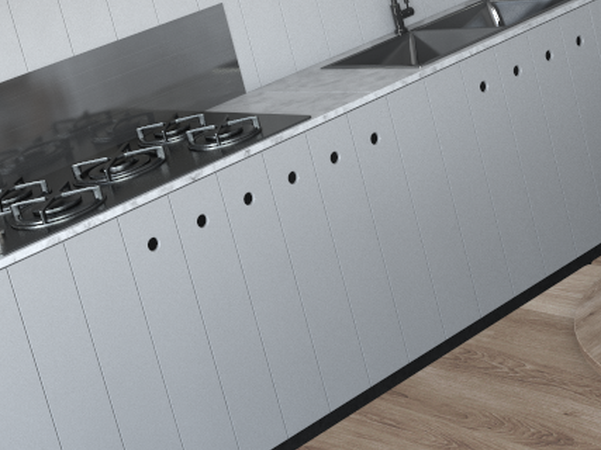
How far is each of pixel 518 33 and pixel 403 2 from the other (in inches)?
23.1

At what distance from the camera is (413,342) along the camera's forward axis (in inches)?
144

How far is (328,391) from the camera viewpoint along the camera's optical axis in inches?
136

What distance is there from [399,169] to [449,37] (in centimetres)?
68

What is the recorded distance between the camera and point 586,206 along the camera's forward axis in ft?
13.4

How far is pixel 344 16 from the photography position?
4.12m

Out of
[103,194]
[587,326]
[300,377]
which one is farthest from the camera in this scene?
[300,377]

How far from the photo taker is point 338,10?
13.5ft

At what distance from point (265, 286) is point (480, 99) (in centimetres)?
93

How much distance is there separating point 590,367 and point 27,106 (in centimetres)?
214

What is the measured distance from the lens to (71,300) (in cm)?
294

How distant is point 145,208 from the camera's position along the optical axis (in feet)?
9.98

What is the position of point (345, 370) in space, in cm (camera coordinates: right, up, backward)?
(12, -39, -350)

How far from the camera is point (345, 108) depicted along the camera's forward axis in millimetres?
3413

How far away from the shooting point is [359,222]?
3.48 metres

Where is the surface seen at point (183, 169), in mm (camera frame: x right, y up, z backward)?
(-296, 140, -3157)

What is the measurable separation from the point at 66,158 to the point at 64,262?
68 centimetres

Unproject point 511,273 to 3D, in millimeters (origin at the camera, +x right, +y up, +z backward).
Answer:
(636, -140, -3882)

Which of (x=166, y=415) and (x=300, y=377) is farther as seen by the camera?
(x=300, y=377)

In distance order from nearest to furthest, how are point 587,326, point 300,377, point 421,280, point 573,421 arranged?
point 573,421 → point 587,326 → point 300,377 → point 421,280

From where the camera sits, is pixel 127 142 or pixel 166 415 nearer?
pixel 166 415

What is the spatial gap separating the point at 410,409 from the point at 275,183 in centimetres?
165

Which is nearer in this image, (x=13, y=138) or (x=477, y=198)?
(x=13, y=138)
